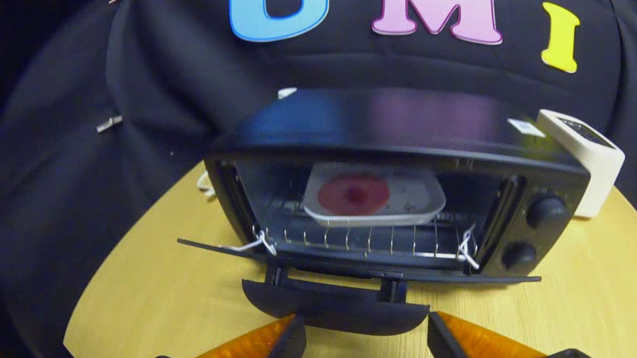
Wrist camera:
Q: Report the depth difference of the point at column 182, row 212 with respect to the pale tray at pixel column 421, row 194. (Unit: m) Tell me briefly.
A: The point at column 182, row 212 sits 0.181 m further back.
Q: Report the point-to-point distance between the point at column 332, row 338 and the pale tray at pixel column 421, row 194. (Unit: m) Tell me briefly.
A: Somewhere around 0.201 m.
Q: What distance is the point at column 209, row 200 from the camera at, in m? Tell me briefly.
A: I'd estimate 0.464 m.
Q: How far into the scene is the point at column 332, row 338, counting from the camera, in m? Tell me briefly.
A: About 0.214 m.
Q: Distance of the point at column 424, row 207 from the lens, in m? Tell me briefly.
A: Around 0.250 m.
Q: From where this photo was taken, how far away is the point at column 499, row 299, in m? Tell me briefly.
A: It's 0.208 m away.
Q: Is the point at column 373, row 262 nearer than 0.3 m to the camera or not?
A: yes
